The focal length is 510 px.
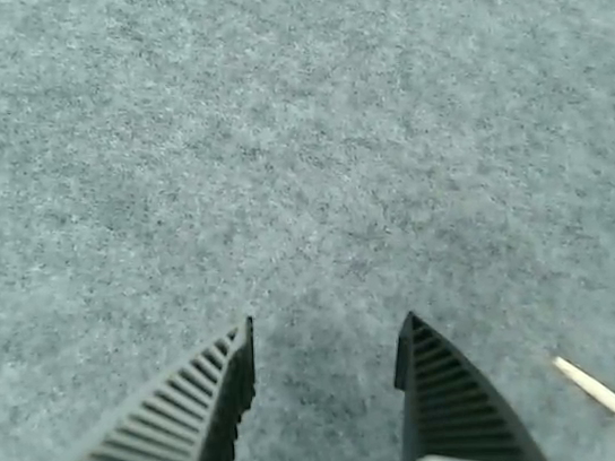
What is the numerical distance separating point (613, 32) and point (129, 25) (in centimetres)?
22.2

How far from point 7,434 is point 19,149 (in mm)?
94

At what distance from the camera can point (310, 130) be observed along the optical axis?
0.20 m

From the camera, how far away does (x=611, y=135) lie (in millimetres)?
227

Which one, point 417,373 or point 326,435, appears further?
point 326,435

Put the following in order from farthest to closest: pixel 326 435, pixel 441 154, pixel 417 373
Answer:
pixel 441 154, pixel 326 435, pixel 417 373

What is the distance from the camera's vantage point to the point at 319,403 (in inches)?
6.47

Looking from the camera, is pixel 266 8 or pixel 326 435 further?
pixel 266 8

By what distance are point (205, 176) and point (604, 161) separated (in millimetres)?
167

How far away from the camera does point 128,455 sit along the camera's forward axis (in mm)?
83

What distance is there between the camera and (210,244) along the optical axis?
17.7cm

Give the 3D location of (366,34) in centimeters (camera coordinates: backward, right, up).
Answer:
(-22.3, 2.5, 8.4)

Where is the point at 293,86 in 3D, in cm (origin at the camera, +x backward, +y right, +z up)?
(-20.7, -0.6, 5.8)

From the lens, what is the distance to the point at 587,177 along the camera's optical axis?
0.706 feet

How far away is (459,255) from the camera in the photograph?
0.19m

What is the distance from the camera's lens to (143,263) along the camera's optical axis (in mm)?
170

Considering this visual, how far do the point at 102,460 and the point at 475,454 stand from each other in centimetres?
6.1

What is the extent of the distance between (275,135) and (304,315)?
0.07 metres

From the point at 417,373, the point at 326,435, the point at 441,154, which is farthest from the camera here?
the point at 441,154

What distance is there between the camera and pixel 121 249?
0.17m

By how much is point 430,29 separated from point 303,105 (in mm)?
73

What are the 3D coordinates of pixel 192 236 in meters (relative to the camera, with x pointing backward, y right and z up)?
(-0.177, -0.040, -0.002)
